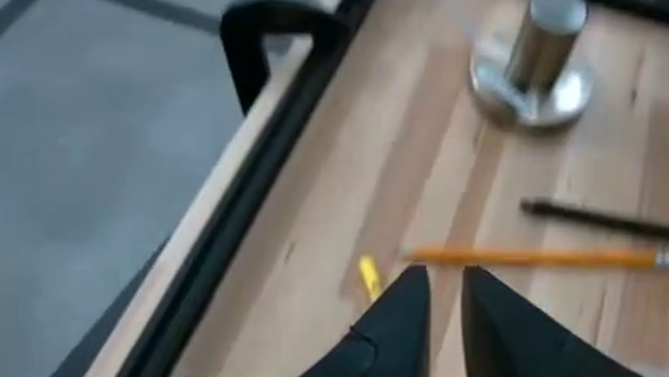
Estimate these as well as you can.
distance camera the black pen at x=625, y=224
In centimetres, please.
33.3 centimeters.
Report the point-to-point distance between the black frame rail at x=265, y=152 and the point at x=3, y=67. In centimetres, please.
170.8 centimeters.
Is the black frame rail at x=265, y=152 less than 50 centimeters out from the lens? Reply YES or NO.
YES.
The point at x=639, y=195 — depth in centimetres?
34.8 centimeters.
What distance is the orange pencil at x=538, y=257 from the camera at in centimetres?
32.8 centimeters.
